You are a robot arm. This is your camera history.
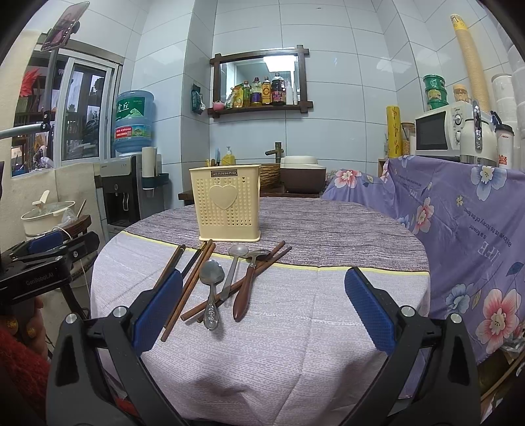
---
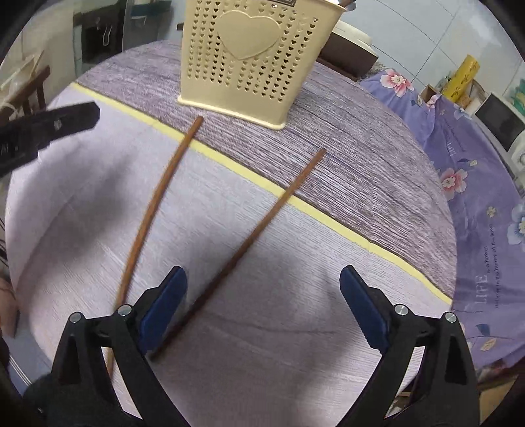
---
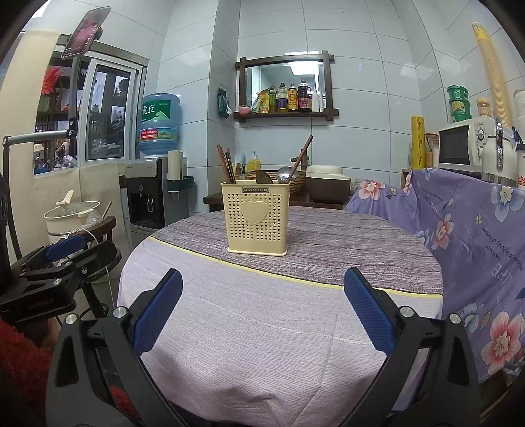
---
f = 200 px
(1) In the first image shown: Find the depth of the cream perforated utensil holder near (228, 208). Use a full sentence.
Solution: The depth at the cream perforated utensil holder near (228, 208) is 40.1 cm.
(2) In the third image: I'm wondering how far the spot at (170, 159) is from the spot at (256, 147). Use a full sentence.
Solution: The estimated distance from the spot at (170, 159) to the spot at (256, 147) is 69.7 cm.
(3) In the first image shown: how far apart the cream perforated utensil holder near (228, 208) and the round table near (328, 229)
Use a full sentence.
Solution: As the crow flies, the cream perforated utensil holder near (228, 208) to the round table near (328, 229) is 24.2 cm.
